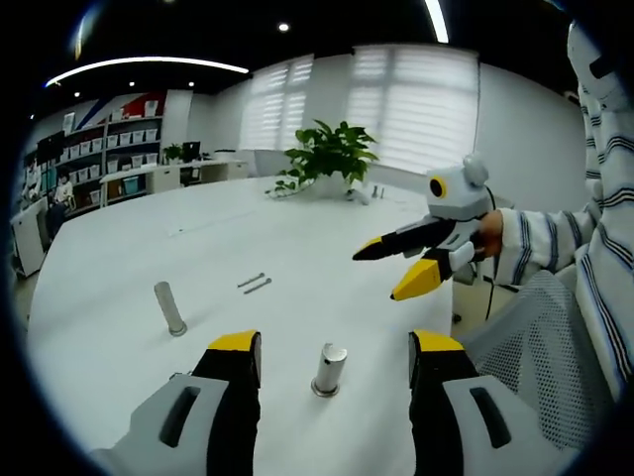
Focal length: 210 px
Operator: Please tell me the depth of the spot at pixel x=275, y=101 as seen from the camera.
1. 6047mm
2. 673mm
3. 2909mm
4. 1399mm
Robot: 3.
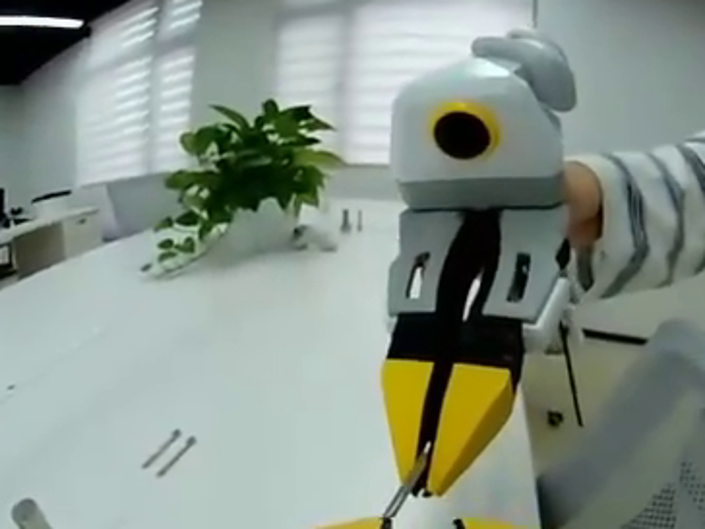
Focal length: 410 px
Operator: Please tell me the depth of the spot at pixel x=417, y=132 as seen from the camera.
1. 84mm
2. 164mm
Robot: 2.
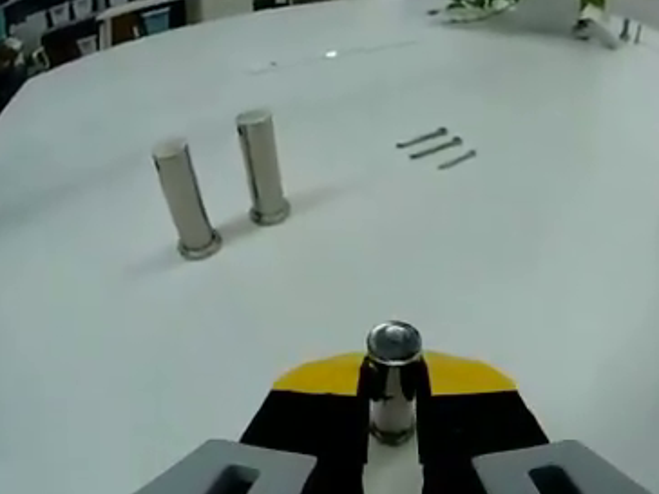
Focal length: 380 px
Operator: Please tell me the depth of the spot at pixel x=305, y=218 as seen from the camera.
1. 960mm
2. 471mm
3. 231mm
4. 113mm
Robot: 3.
